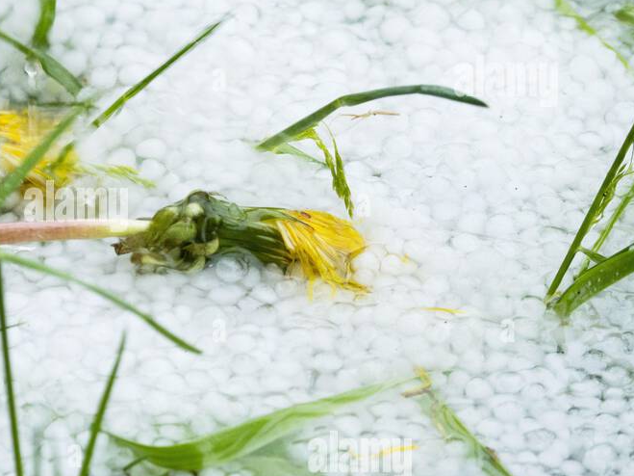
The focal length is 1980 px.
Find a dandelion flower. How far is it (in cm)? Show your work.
Position in the image: (249, 236)
Endpoints: (124, 238), (364, 246)
Size in pixels = sqrt((364 - 124)**2 + (246 - 238)**2) = 240 px
Actual size ~ 4.2 cm
Depth = focal length * actual size / size in pixels = 1980 * 4.2 / 240 = 34.6 cm
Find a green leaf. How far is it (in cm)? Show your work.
Position in the image: (247, 433)
Endpoints: (138, 458), (405, 380)
Size in pixels = sqrt((405 - 138)**2 + (458 - 380)**2) = 278 px
Actual size ~ 4.5 cm
Depth = focal length * actual size / size in pixels = 1980 * 4.5 / 278 = 32.1 cm
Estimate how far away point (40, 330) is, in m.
0.341
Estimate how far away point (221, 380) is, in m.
0.335
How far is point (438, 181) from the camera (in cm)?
36.6
